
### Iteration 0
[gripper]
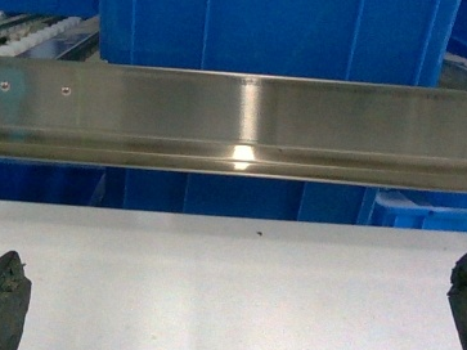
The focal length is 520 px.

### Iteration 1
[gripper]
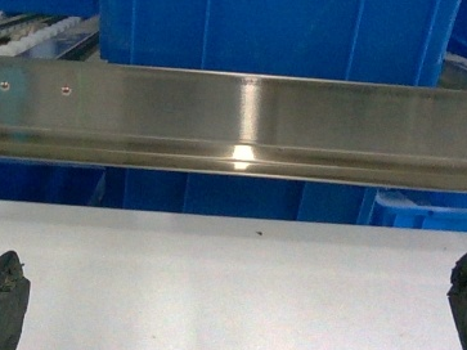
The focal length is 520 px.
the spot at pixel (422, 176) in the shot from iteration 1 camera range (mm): 502

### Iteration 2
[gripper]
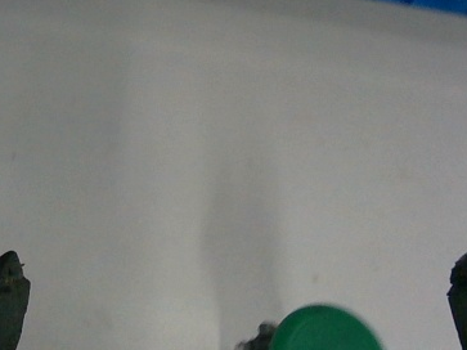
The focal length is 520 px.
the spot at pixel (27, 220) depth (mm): 225
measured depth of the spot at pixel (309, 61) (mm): 323
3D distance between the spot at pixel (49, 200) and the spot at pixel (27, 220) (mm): 14

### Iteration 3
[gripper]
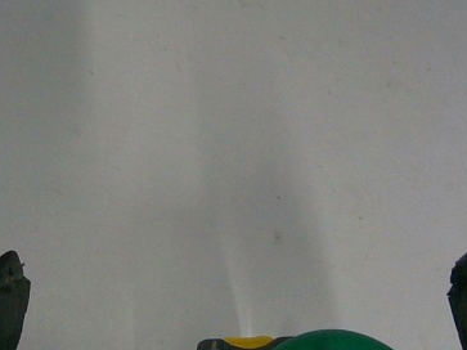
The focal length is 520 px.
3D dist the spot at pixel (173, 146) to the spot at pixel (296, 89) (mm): 55

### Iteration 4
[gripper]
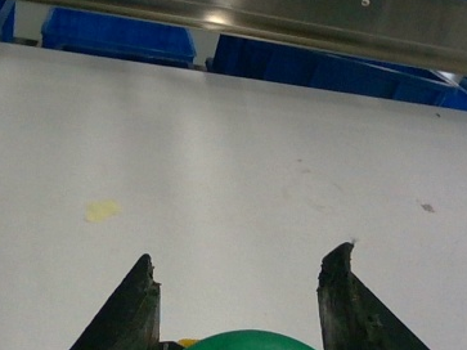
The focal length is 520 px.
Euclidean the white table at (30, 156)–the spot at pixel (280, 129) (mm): 301
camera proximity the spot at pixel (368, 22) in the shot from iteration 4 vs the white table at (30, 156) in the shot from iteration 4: white table at (30, 156) in the shot from iteration 4
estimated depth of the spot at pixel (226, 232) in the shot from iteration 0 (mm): 535

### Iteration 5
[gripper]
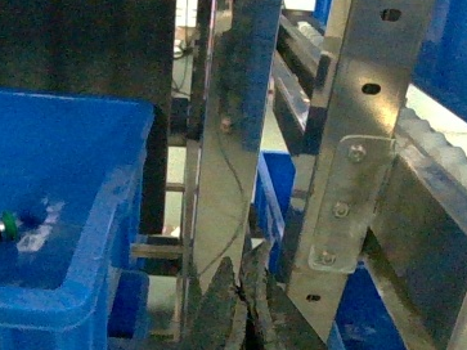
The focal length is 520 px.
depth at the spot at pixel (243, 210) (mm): 355
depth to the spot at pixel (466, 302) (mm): 268
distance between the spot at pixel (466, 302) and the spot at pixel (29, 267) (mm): 428
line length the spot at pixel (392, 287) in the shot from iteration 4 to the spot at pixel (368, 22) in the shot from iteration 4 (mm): 329
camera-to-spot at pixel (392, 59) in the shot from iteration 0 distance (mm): 471
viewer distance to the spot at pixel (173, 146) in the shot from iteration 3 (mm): 161
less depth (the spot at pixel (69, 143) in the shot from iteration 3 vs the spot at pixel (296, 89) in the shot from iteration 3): spot at pixel (69, 143) in the shot from iteration 3
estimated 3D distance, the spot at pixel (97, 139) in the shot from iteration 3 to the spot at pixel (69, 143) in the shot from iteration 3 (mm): 8
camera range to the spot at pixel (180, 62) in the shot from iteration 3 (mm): 175
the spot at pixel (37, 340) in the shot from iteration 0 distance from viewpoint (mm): 396
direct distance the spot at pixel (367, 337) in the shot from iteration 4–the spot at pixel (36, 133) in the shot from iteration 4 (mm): 497
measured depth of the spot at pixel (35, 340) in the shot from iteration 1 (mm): 396
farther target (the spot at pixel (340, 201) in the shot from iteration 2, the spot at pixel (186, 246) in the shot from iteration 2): spot at pixel (340, 201) in the shot from iteration 2
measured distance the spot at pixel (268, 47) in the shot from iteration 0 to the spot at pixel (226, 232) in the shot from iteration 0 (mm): 192
